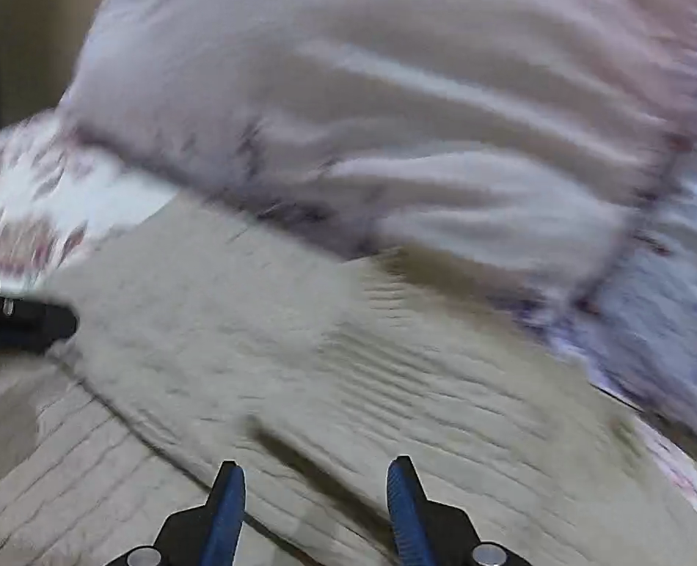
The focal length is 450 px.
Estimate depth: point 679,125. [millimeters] 191 mm
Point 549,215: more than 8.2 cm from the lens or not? Yes
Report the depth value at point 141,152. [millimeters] 312 mm
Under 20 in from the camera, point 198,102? Yes
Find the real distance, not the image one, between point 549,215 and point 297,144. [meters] 0.136 m
